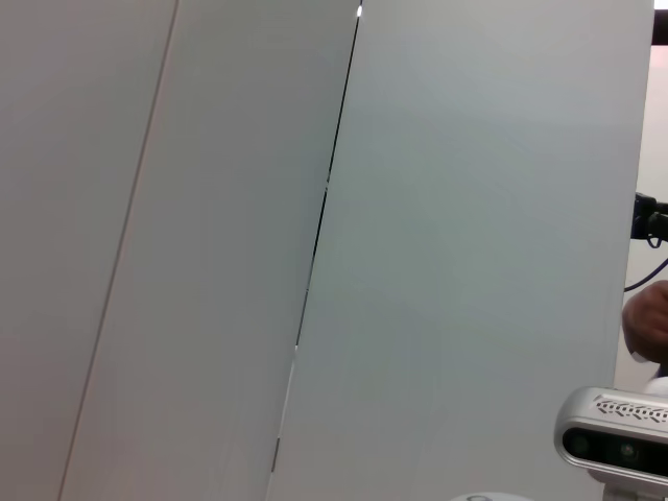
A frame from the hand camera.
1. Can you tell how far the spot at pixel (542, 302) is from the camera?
roughly 31.6 inches
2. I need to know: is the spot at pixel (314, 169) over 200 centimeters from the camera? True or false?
false
